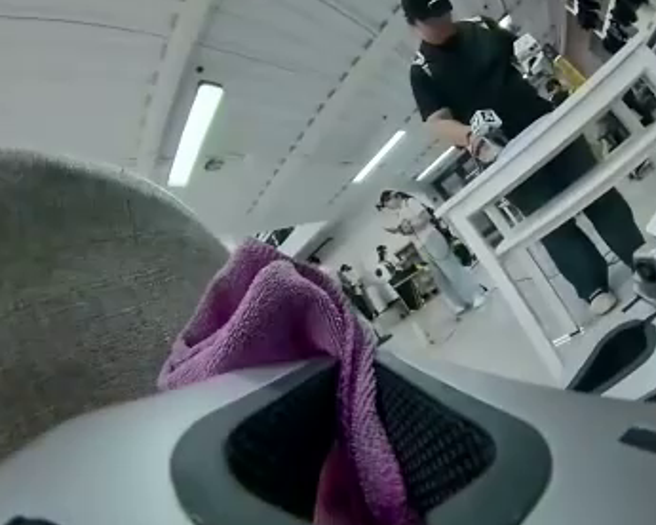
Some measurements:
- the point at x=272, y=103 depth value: 2784 millimeters
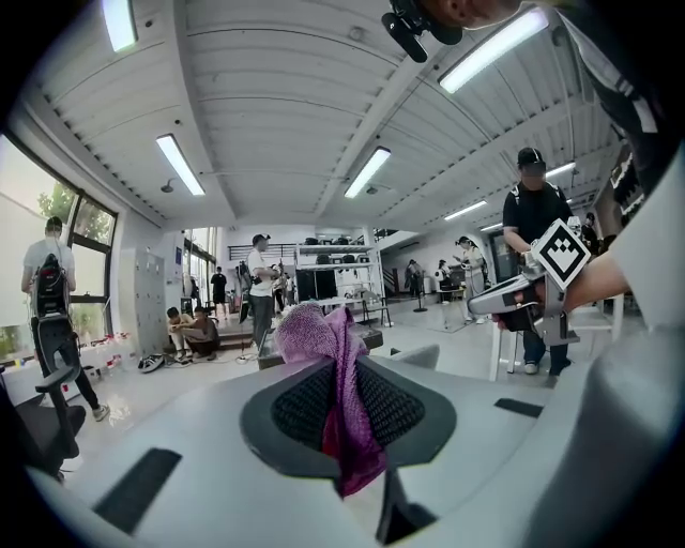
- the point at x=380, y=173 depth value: 2666 millimeters
